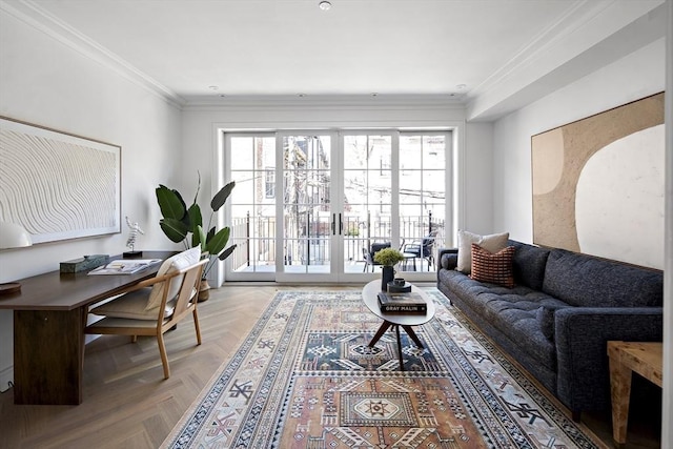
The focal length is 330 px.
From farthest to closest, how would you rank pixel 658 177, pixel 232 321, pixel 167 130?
1. pixel 167 130
2. pixel 232 321
3. pixel 658 177

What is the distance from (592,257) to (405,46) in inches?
97.0

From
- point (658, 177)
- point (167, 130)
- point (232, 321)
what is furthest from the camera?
point (167, 130)

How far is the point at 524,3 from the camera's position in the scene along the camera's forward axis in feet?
7.91

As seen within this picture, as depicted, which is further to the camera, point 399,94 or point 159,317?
point 399,94

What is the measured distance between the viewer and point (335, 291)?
453 centimetres

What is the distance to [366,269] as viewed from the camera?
503cm

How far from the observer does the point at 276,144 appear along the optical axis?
4.93 meters

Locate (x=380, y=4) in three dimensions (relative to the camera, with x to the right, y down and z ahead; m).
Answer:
(0.32, -1.61, 2.42)

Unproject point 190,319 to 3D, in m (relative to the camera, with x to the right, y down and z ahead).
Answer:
(-1.56, 1.01, 3.53)

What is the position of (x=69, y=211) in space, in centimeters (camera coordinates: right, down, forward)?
(-225, -11, 279)

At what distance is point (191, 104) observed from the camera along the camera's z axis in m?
4.72

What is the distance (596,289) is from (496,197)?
2.48 m

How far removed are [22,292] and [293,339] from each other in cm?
192

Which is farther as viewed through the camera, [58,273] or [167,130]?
[167,130]

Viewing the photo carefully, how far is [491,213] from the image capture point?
15.8 ft

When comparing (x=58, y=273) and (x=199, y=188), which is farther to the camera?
(x=199, y=188)

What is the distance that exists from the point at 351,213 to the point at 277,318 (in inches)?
80.9

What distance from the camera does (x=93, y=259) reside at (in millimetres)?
2768

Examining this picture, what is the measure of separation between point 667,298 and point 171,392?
2.51 meters

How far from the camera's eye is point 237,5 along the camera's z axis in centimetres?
243

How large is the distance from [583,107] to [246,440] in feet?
12.2

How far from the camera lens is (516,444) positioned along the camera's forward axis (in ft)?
5.49
